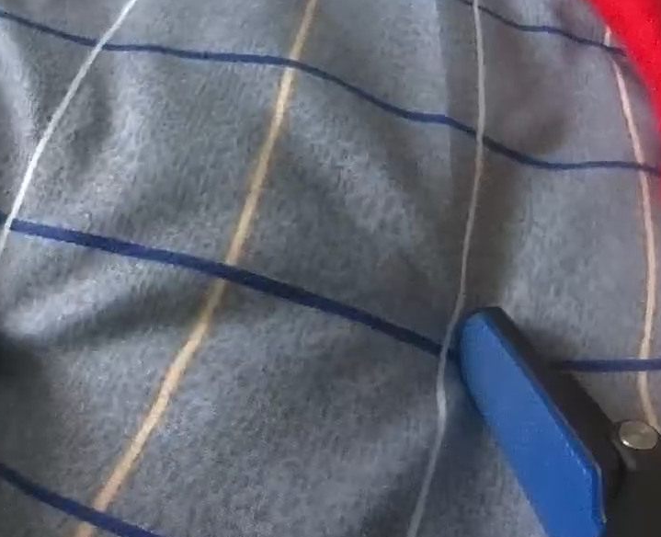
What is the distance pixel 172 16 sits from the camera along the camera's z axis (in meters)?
0.130

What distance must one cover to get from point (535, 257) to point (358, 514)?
59 millimetres

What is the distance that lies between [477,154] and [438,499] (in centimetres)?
7.0

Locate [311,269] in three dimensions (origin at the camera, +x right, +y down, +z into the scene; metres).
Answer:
(-0.003, 0.000, 0.095)

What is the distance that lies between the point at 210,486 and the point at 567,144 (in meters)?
0.108

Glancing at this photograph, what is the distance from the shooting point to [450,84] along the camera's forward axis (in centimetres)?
12.9

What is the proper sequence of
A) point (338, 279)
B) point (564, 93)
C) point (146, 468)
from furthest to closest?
point (564, 93)
point (338, 279)
point (146, 468)

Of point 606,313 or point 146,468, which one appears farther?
point 606,313

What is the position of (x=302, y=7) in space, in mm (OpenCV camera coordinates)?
(-6, -67, 137)

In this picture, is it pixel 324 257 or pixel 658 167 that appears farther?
pixel 658 167

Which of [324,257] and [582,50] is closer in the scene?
[324,257]

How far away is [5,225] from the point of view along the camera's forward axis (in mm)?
94

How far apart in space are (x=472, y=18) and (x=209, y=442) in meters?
0.130

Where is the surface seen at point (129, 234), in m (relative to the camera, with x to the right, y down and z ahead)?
(-0.035, -0.005, 0.095)

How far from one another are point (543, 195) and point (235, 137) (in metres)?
0.067

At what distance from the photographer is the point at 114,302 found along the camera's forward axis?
8.8 cm

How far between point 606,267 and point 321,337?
63 millimetres

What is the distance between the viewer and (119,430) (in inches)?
3.01

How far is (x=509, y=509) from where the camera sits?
0.267ft

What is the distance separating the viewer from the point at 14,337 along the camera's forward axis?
0.275ft

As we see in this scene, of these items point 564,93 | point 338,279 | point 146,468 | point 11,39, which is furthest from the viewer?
point 564,93

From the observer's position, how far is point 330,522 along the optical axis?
7.5 centimetres

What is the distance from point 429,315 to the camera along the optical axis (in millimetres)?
96
